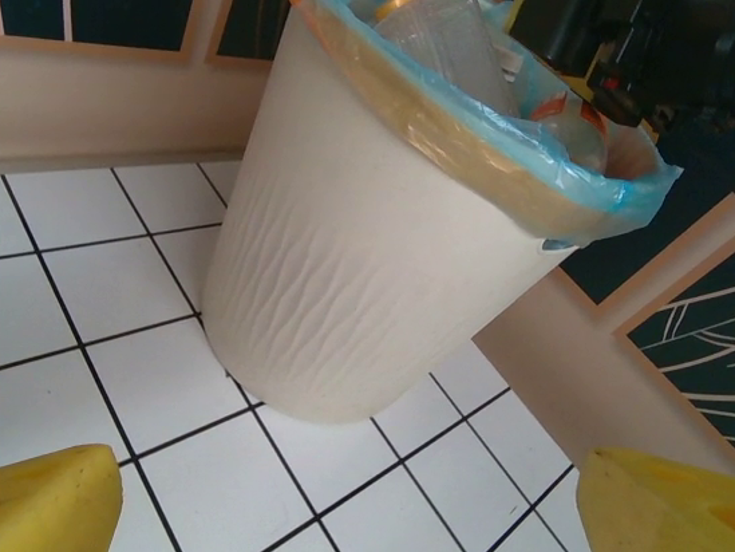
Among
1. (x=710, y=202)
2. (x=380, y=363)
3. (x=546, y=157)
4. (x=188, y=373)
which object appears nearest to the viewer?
(x=546, y=157)

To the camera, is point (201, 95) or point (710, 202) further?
point (201, 95)

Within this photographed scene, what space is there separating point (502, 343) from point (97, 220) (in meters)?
0.49

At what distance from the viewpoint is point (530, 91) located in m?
0.44

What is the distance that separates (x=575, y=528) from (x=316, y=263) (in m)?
0.38

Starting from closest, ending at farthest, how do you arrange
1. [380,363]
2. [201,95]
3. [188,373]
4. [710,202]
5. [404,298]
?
[404,298] < [380,363] < [188,373] < [710,202] < [201,95]

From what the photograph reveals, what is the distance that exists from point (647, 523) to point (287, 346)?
326mm

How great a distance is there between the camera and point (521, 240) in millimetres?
291

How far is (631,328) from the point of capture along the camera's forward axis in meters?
0.57

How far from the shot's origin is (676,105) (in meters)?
0.28

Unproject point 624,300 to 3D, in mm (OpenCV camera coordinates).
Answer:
(272, 26, 571)

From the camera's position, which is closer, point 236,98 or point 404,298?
point 404,298

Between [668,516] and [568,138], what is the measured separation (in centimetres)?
30.4

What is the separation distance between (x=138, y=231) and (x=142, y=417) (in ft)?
0.64

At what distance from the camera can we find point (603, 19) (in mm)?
271

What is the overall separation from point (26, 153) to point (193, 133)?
0.609 feet

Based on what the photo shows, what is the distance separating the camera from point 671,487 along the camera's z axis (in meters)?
0.08

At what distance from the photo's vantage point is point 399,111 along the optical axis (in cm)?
24.9

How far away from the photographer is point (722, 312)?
0.51 m

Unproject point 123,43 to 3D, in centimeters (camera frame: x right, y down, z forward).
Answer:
(-23.1, -22.0, 48.9)

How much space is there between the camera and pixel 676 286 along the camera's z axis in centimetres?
53.6

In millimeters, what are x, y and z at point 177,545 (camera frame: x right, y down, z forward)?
(-125, 177, 338)
